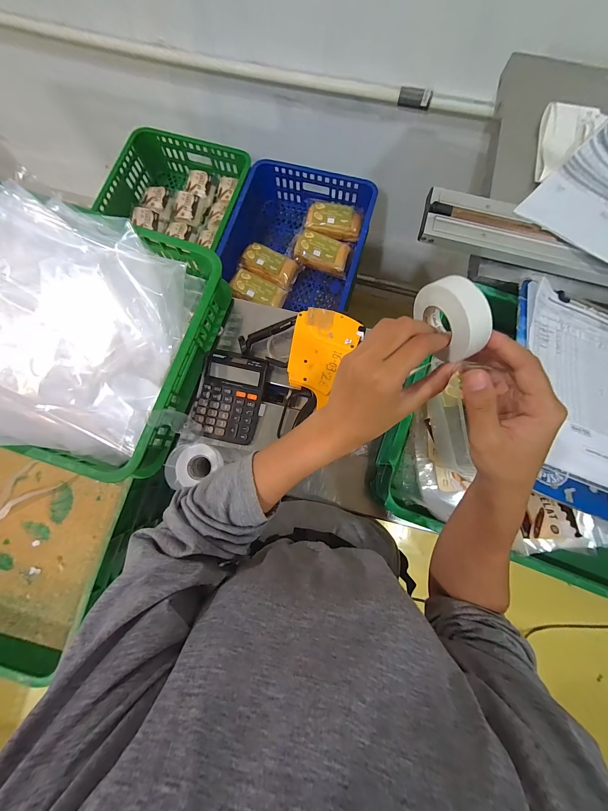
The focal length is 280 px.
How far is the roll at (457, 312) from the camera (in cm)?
21.2
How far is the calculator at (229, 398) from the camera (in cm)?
52.1
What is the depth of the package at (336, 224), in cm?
97.6
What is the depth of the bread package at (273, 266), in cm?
94.5
